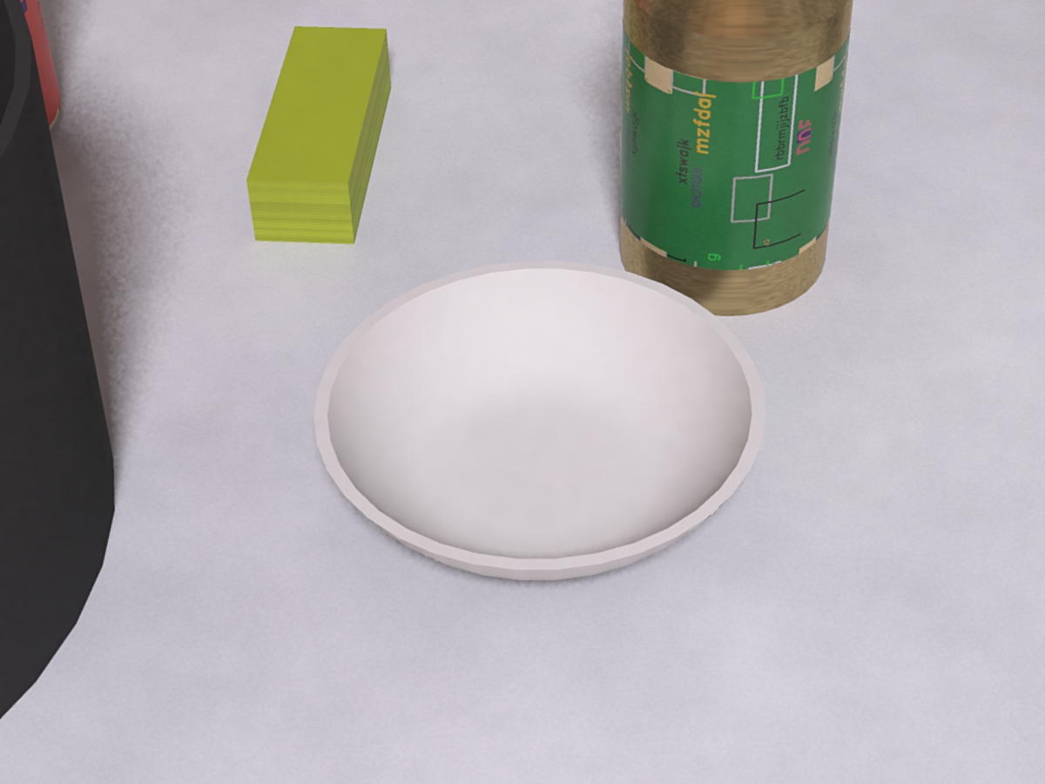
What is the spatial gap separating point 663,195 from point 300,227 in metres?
0.101

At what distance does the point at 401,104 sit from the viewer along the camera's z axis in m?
0.559

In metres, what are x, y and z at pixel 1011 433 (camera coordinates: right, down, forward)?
(0.115, 0.010, 0.454)

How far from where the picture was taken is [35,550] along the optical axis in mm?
391

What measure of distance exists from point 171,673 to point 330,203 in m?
0.147

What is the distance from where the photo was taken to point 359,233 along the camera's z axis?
0.515 m

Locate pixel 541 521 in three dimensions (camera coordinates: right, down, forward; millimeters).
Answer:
(4, 29, 431)

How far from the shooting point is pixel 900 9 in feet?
1.938

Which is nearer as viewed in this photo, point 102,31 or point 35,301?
point 35,301

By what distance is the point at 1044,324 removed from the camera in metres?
0.482

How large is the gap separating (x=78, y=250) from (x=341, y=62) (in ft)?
0.297

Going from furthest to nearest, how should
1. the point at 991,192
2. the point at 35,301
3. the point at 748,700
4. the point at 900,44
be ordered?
the point at 900,44 → the point at 991,192 → the point at 748,700 → the point at 35,301

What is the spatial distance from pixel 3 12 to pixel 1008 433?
9.60 inches

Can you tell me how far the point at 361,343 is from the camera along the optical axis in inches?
17.56

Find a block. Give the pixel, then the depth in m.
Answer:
[320,136], 0.514 m

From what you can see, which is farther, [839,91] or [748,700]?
[839,91]

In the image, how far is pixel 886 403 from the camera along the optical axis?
1.516 feet

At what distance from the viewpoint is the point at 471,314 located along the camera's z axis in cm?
46.3
